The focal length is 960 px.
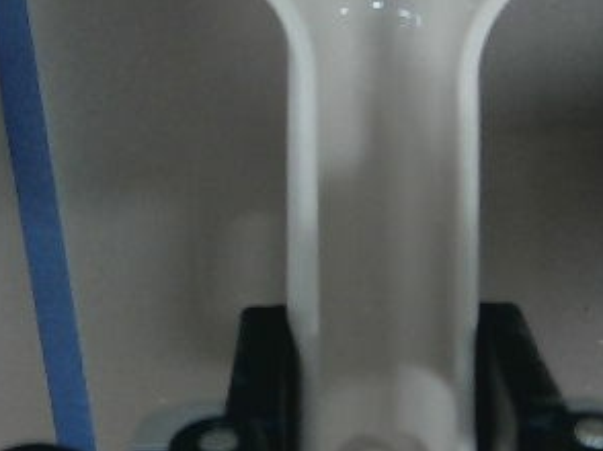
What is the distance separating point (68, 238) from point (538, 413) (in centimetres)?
15.0

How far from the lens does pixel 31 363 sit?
0.25m

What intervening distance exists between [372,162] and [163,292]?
0.11m

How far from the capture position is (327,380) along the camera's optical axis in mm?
156

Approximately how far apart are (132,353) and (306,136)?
0.12 meters

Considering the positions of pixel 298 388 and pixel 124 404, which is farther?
pixel 124 404

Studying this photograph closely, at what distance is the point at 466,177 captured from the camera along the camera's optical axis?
0.503 ft

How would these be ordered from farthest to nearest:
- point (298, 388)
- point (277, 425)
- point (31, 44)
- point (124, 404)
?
point (124, 404)
point (31, 44)
point (298, 388)
point (277, 425)

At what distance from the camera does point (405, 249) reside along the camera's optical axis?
15.8 cm

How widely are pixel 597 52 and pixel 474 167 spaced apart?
0.10 metres

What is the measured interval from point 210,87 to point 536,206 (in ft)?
0.29

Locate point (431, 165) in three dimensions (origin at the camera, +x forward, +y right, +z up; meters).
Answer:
(0.156, 0.021, 0.010)

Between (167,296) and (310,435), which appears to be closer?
(310,435)

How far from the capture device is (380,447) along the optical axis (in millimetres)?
158

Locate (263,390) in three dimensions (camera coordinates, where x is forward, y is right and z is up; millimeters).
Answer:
(129, -5, -21)

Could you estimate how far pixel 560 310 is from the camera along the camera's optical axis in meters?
0.25

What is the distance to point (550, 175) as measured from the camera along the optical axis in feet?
0.79

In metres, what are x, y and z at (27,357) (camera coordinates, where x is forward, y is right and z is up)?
(0.252, -0.070, -0.034)

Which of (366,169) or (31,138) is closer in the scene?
(366,169)

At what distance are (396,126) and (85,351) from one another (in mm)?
129

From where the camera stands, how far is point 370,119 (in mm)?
156

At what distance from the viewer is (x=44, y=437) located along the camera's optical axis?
0.26 m

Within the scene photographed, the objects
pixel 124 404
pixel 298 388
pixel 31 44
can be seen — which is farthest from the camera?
pixel 124 404
